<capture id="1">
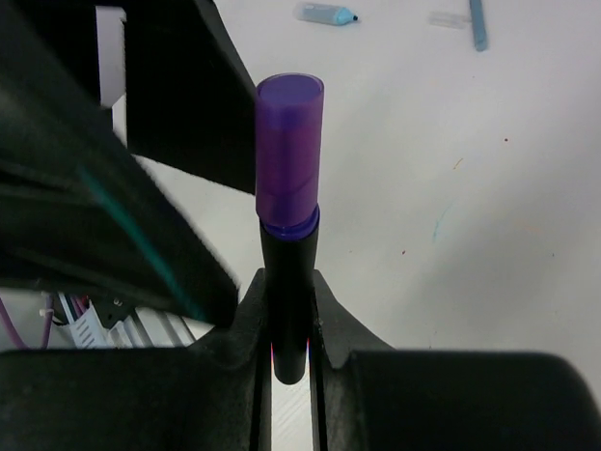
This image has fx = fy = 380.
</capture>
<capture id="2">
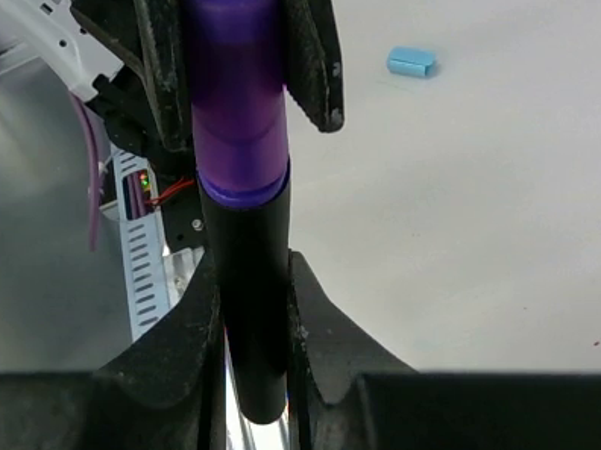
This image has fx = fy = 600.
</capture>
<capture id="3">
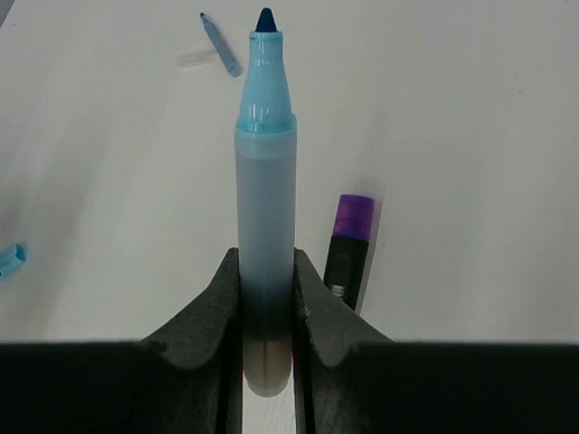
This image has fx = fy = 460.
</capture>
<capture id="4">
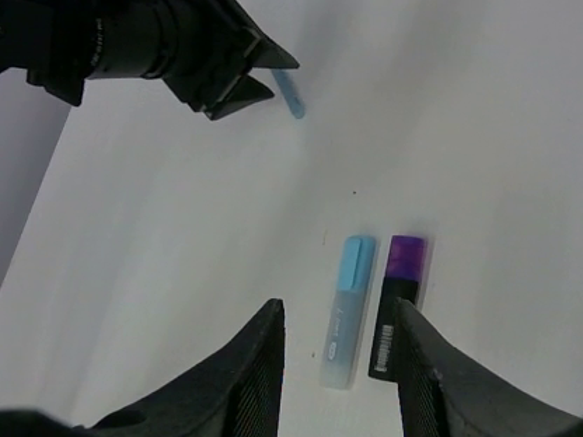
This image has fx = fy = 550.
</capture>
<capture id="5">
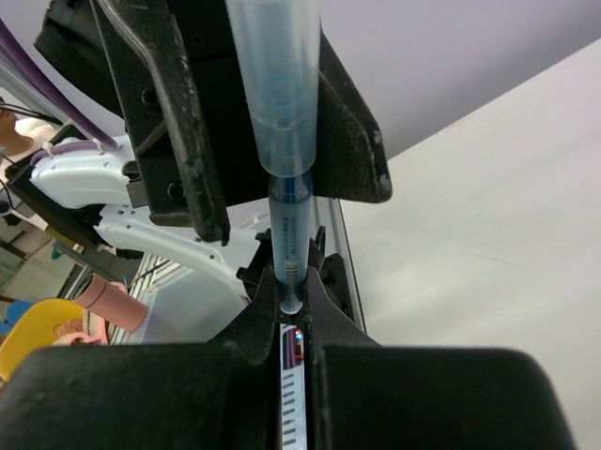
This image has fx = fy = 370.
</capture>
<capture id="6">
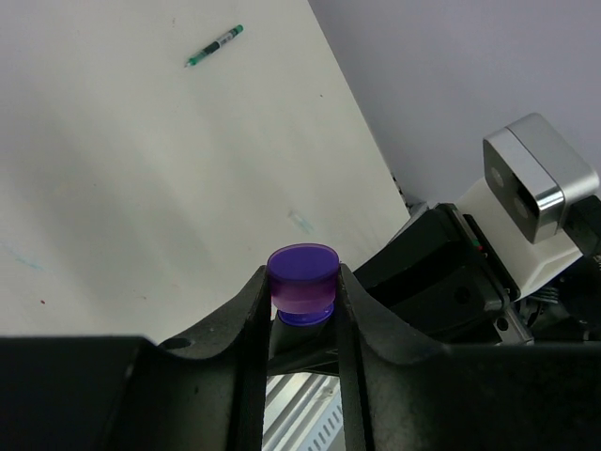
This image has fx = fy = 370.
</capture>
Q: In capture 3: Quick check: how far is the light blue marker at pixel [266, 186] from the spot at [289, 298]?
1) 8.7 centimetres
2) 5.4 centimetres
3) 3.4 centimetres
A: 3
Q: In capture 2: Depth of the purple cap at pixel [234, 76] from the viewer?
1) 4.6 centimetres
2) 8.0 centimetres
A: 2
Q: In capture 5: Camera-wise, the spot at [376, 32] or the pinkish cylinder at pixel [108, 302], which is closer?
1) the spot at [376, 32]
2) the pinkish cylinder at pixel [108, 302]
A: 1
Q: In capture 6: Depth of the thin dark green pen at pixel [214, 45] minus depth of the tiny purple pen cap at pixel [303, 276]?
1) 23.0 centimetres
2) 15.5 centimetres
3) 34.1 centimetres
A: 3
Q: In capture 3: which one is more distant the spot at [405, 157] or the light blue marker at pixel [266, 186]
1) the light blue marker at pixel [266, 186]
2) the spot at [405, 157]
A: 2
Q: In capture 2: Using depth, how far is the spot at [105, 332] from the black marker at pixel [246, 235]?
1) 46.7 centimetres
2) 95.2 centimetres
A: 1
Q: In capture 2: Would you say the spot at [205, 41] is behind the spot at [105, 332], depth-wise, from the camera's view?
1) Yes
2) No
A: 2
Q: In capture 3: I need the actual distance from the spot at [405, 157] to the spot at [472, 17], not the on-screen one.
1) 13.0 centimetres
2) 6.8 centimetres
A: 1
